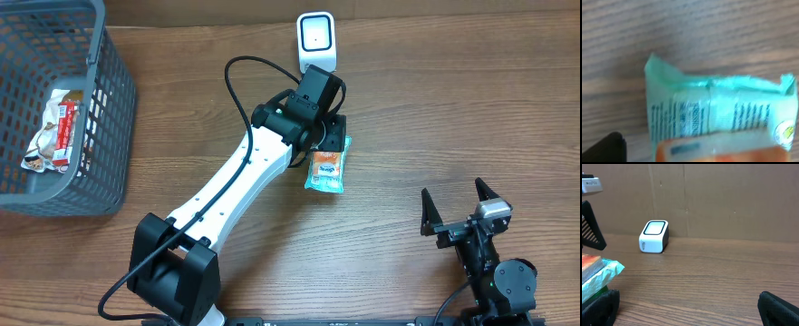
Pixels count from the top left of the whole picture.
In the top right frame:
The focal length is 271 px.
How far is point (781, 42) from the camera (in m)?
0.248
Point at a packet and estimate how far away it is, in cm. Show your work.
Position in the image: (722, 125)
Edges: (649, 127), (795, 127)
Size in pixels = 795 − 649 = 146 px
Real size ≈ 6.9 cm
Depth = focal length × real size ÷ size in pixels = 271 × 6.9 ÷ 146 = 12.8 cm
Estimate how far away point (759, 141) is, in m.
0.114
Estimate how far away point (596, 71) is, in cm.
21.7
